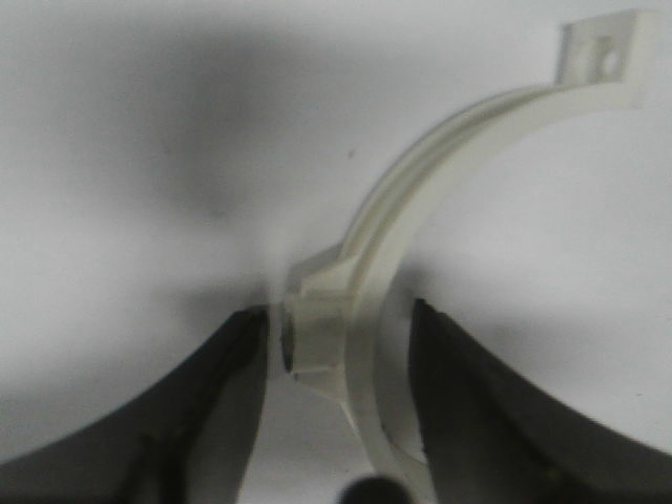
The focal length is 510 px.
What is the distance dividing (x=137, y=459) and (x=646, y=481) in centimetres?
6.1

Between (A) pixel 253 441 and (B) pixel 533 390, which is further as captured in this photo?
(A) pixel 253 441

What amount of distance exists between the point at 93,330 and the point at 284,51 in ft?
0.239

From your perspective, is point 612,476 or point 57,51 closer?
point 612,476

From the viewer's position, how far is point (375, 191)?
12.4 centimetres

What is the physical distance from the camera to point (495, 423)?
0.079 metres

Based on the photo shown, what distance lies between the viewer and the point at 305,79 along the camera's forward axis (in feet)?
0.374

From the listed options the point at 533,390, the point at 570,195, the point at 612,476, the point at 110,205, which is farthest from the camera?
the point at 570,195

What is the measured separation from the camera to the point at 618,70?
0.118m

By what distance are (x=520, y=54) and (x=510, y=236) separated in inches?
1.81

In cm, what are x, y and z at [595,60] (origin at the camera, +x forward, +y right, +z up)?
(12.3, 6.1, 4.0)

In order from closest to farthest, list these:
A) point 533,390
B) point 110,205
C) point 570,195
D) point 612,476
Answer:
point 612,476 < point 533,390 < point 110,205 < point 570,195

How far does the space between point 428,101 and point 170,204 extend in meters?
0.064

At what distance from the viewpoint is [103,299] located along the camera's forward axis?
0.367 ft

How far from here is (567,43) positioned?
0.128m

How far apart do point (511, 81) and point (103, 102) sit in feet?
0.306

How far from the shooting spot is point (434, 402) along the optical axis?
108 mm

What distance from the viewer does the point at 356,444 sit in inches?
5.41

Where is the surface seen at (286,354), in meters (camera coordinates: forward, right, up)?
(0.121, -0.012, -0.029)

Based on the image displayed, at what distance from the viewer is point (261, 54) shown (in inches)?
4.35

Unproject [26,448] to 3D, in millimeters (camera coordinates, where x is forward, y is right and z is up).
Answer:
(114, -68, -48)

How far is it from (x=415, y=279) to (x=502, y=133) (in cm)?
4.2

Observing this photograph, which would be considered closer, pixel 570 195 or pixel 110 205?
pixel 110 205
